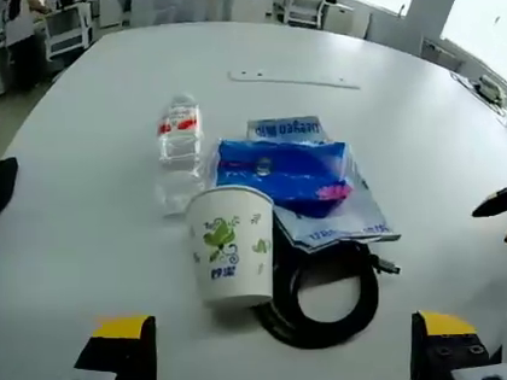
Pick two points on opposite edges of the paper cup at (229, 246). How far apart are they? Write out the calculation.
Real size ~ 5.9 cm
Edge pixels: (191, 246), (272, 246)
Apparent size = 272 - 191 = 81 px
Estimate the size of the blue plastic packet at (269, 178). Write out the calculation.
Real size ~ 12.7 cm
Edge pixels: (216, 177), (345, 180)
Apparent size = sqrt((345 - 216)**2 + (180 - 177)**2) = 129 px
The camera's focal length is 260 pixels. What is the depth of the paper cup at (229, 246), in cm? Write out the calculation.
Distance = focal length * real size / apparent size = 260 * 5.9 / 81 = 18.9 cm
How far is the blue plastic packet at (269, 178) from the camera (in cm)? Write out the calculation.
Distance = focal length * real size / apparent size = 260 * 12.7 / 129 = 25.6 cm
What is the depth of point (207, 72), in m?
0.448
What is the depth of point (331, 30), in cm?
276.5
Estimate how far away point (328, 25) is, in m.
2.702
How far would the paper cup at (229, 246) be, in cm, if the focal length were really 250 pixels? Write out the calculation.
Distance = focal length * real size / apparent size = 250 * 5.9 / 81 = 18.2 cm
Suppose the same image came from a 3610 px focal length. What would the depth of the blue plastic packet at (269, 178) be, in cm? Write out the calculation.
Distance = focal length * real size / apparent size = 3610 * 12.7 / 129 = 355.4 cm
